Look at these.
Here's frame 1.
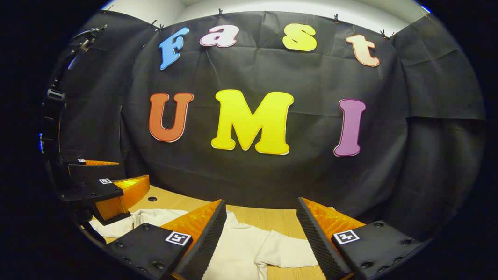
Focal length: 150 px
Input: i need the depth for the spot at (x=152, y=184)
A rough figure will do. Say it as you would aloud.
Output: thirty-three inches
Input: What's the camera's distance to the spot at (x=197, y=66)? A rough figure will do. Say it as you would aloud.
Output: twenty-seven inches
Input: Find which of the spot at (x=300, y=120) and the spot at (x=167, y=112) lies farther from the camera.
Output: the spot at (x=167, y=112)
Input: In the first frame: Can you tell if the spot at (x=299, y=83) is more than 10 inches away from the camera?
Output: yes
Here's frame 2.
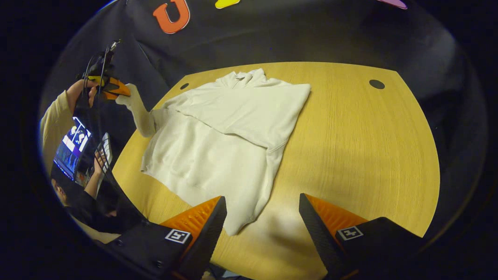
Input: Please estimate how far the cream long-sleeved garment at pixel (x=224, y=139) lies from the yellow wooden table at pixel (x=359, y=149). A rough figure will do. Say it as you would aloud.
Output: twelve inches
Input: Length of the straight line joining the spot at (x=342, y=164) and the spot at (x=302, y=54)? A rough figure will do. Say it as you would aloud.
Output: twenty inches
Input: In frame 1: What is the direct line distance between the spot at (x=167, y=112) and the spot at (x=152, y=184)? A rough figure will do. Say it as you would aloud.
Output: twenty-two inches
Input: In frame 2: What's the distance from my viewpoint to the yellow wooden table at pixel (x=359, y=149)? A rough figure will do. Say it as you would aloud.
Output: nine inches
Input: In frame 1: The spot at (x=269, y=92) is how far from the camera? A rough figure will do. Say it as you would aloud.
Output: twenty-six inches
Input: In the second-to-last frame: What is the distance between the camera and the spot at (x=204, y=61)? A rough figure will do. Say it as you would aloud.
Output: twenty-seven inches
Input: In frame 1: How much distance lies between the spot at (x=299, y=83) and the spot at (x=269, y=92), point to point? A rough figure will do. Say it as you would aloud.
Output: six inches
